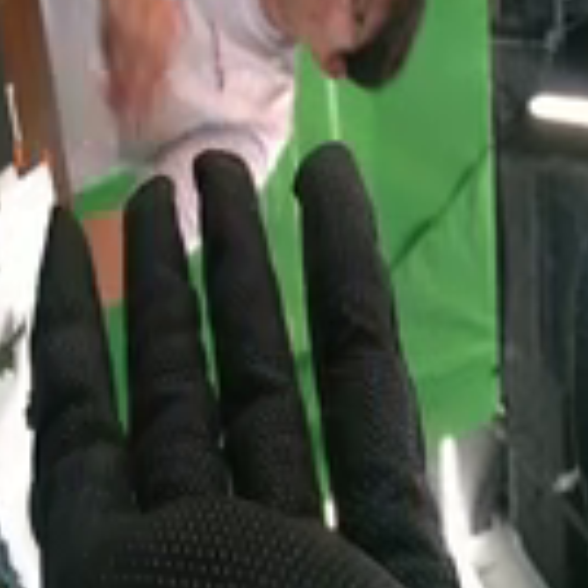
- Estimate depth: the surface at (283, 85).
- About 0.732 meters
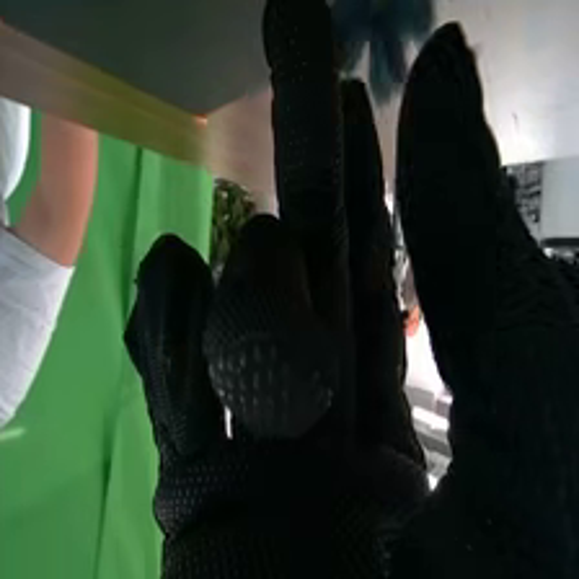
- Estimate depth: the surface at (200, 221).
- About 1.171 meters
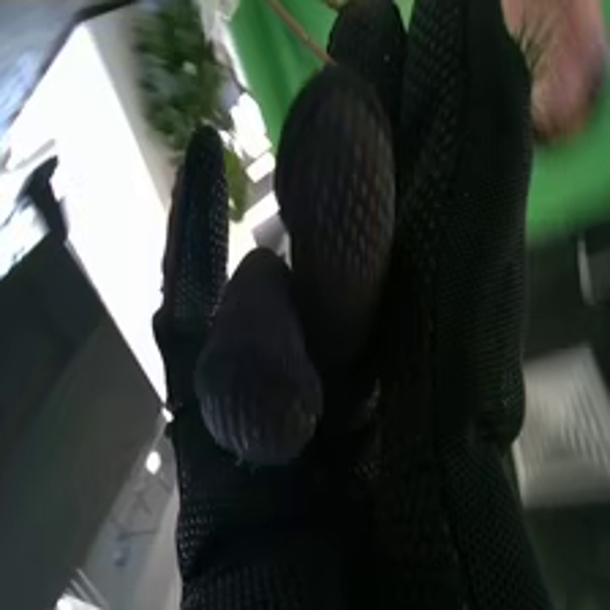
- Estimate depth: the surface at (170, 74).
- About 1.773 meters
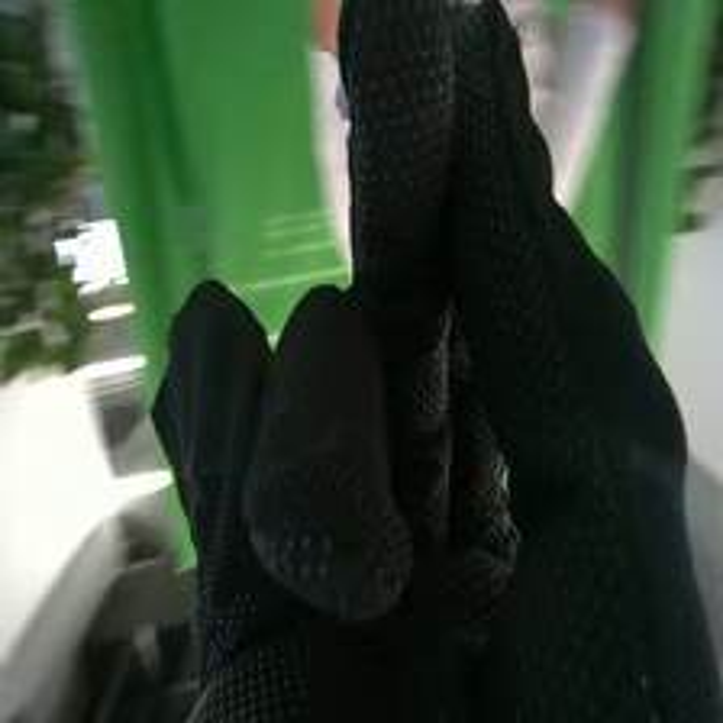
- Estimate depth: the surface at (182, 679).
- About 1.886 meters
